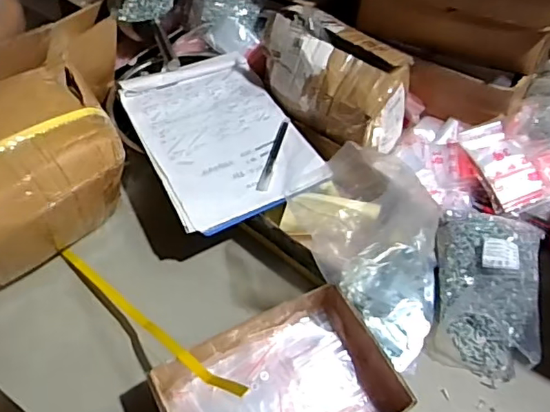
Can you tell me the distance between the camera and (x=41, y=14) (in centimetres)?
130.1

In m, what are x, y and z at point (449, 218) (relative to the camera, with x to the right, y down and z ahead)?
(0.251, 0.018, 0.769)

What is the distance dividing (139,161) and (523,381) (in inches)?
24.17

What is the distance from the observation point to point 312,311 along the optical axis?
0.69 m

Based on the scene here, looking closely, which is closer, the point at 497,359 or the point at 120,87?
the point at 497,359

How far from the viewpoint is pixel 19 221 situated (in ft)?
2.01

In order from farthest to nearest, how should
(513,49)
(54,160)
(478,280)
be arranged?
(513,49) > (478,280) > (54,160)

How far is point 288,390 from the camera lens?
62.9 centimetres

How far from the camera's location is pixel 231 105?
0.83 metres

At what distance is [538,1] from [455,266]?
14.48 inches

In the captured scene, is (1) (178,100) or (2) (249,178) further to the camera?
(1) (178,100)

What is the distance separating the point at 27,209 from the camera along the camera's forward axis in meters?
0.62

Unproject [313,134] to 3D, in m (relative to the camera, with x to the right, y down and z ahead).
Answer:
(0.059, -0.109, 0.826)

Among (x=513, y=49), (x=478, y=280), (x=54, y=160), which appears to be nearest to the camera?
(x=54, y=160)

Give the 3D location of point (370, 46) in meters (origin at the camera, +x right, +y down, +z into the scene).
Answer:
(0.142, -0.238, 0.803)

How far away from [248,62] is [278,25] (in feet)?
0.44

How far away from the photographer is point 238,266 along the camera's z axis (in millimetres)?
761

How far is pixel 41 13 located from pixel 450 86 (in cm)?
97.1

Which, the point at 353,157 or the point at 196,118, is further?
the point at 196,118

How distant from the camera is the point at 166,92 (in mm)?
843

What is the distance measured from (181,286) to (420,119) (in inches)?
19.43

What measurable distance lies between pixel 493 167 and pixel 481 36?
0.20 metres

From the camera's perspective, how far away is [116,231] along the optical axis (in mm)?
783
